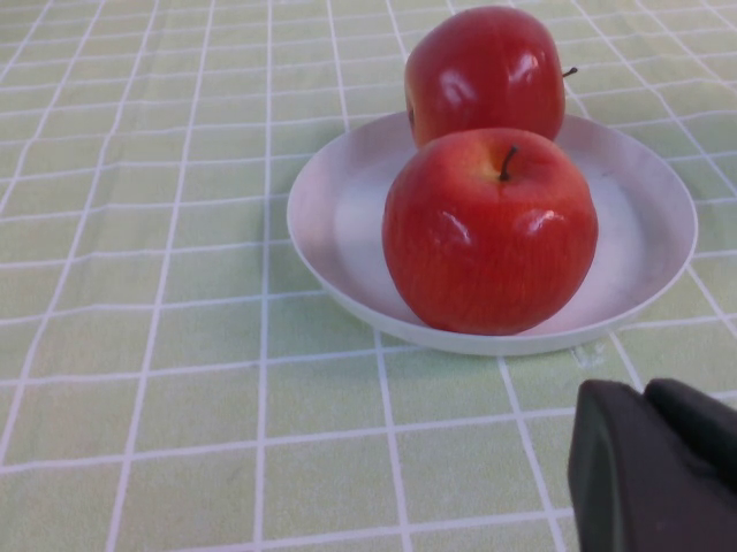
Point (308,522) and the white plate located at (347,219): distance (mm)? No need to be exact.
167mm.
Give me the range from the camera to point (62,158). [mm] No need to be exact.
419mm.
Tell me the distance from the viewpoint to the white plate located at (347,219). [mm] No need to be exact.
356mm.
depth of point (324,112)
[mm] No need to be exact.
447mm.
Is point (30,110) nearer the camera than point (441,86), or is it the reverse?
Point (441,86).
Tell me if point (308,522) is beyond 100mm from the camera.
Yep.
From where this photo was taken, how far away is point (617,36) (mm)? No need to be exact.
507mm.
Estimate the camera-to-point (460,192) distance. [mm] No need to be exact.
245mm.
